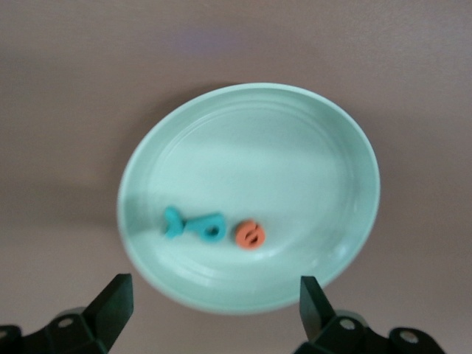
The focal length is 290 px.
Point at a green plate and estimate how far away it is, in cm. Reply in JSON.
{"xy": [310, 147], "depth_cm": 21.9}
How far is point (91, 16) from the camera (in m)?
0.176
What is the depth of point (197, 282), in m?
0.257
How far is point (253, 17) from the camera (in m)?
0.185
